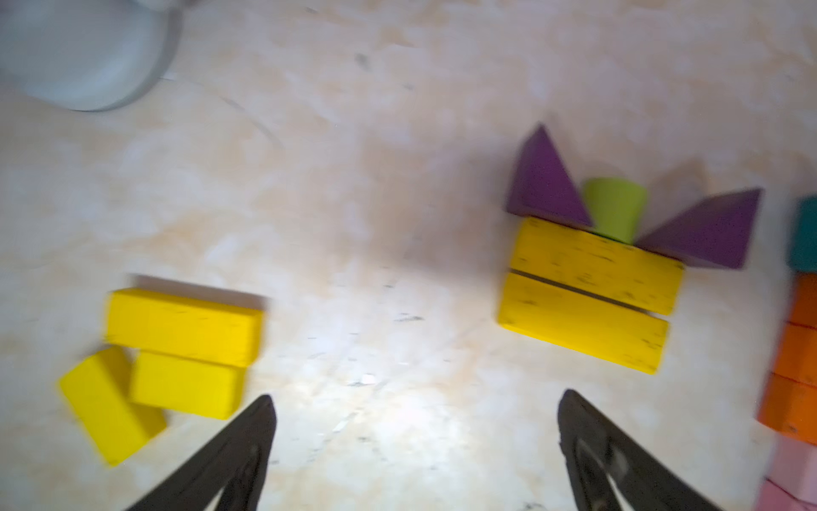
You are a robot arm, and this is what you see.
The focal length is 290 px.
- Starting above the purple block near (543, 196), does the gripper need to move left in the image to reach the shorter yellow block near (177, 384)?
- yes
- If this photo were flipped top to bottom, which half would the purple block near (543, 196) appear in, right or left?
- right
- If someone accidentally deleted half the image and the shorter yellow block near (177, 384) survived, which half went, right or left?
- right
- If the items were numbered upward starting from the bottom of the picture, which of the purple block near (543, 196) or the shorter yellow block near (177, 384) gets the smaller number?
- the shorter yellow block
